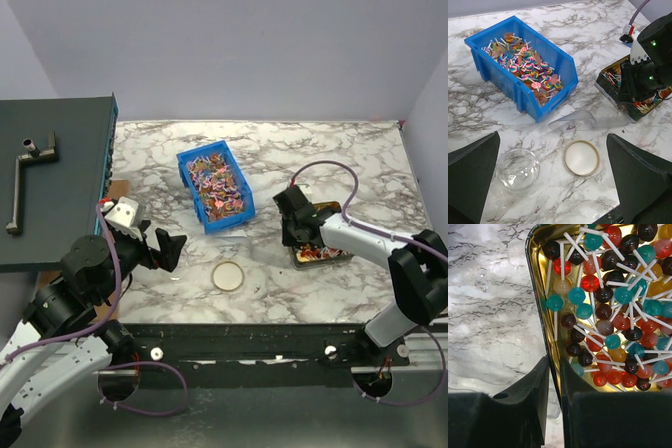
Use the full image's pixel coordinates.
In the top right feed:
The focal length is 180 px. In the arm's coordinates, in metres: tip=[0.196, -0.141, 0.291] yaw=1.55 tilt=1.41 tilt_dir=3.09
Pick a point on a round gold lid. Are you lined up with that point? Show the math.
Round gold lid: at (582, 158)
Where the gripper would land, going straight down: (535, 189)
Error right in the image ≈ 0.107 m
Error up in the image ≈ 0.073 m
Image right, in the arm's axes = (cos(yaw), sin(yaw)) = (cos(1.55), sin(1.55)) = (0.021, 1.000)
Image up, in the arm's axes = (-sin(yaw), cos(yaw)) = (-1.000, 0.021)
Move = error right × image right + error up × image up = 0.107 × (0.021, 1.000) + 0.073 × (-1.000, 0.021) = (-0.071, 0.109) m
New position = tip + move = (0.196, -0.141) + (-0.071, 0.109) = (0.125, -0.032) m
Distance to move = √((-0.071)² + 0.109²) = 0.130 m
Lined up (within 0.02 m)? 0.130 ≥ 0.02, so no
